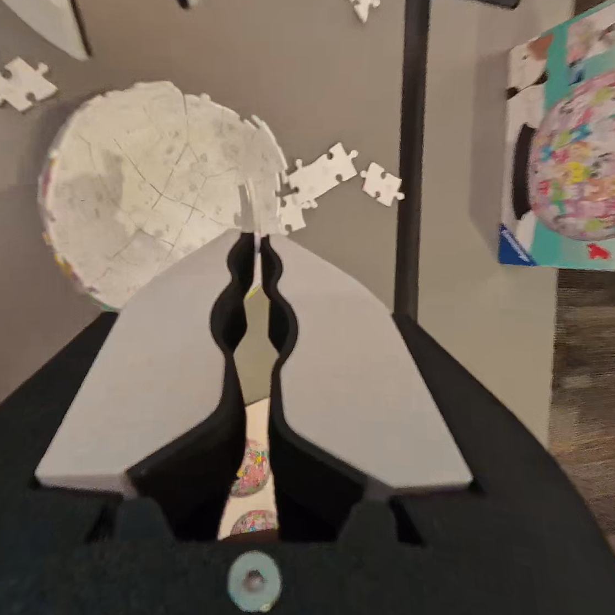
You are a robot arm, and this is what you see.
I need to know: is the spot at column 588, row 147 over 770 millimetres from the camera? No
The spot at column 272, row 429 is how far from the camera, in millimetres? 75 millimetres
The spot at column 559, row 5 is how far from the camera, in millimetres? 417 millimetres
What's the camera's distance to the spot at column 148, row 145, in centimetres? 20.9 centimetres
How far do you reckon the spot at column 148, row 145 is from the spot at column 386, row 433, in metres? 0.193 metres
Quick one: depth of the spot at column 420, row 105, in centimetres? 37.1 centimetres
